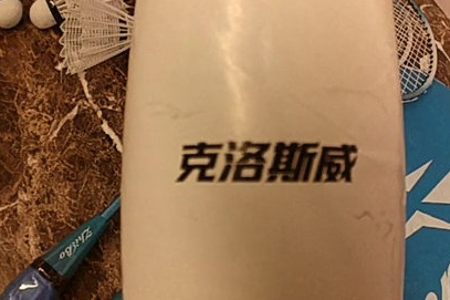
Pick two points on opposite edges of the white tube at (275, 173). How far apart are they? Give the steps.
True size ≈ 5.0 cm
Edge pixels: (123, 173), (404, 173)
Apparent size = 404 − 123 = 281 px
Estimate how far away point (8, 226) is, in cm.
19.6
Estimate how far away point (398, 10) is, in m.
0.42
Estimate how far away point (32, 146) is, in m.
0.22
